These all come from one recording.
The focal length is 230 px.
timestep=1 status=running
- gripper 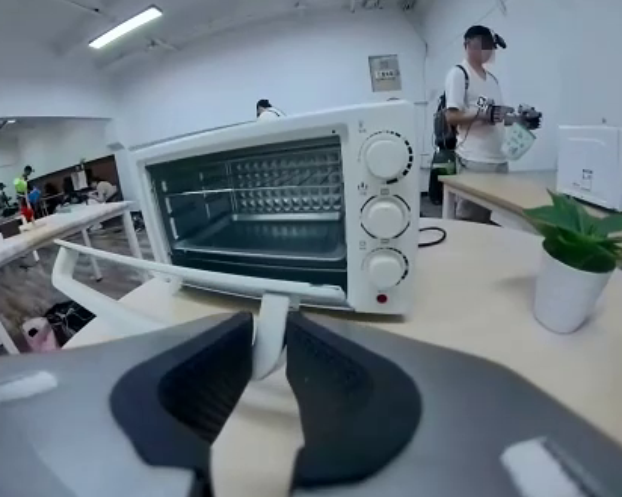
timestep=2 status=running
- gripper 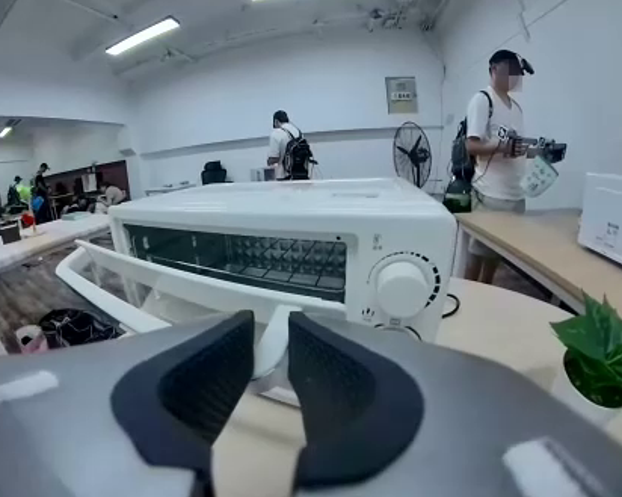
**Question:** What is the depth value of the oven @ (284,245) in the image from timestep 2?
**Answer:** about 0.50 meters

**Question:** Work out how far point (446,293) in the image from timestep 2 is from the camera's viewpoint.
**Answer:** about 0.18 meters

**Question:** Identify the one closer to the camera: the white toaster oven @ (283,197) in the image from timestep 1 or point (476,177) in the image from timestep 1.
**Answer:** the white toaster oven @ (283,197) in the image from timestep 1

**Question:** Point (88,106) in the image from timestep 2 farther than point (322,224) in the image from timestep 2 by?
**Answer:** about 2.01 meters

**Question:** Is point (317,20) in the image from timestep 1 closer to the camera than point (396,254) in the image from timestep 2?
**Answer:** no

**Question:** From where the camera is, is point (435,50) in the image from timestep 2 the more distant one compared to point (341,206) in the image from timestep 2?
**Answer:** yes

